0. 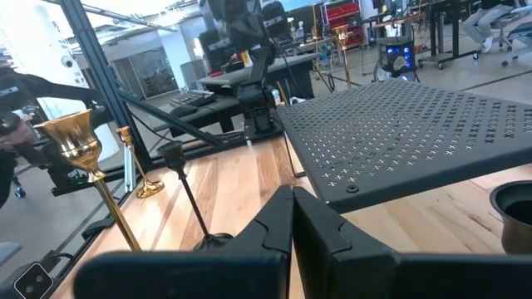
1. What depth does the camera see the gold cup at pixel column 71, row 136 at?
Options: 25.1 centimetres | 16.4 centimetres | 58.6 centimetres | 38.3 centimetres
16.4 centimetres
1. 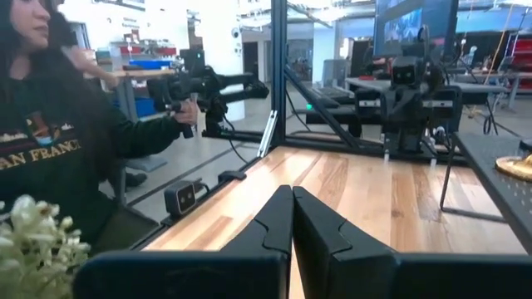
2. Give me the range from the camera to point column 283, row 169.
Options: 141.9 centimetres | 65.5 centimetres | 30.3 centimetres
65.5 centimetres
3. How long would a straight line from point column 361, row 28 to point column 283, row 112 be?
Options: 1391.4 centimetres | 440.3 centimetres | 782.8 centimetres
440.3 centimetres
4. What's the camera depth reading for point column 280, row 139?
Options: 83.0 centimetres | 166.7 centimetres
83.0 centimetres
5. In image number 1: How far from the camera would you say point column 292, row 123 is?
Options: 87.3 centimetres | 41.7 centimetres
87.3 centimetres
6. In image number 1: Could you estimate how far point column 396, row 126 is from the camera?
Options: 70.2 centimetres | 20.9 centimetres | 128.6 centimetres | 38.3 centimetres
70.2 centimetres
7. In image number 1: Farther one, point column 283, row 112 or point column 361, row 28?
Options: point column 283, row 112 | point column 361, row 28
point column 361, row 28
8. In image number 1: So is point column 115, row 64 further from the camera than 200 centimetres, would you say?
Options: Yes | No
Yes
